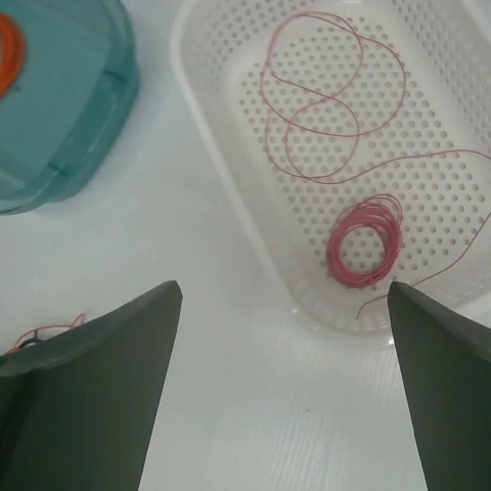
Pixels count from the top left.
Swiping the small pink coil at pixel (x=365, y=246) toward the gripper: right or left, from the camera's view?

left

Rotate the picture 90 degrees clockwise: which edge, top or bottom, is the small pink coil at pixel (x=365, y=246) now closer to?

bottom

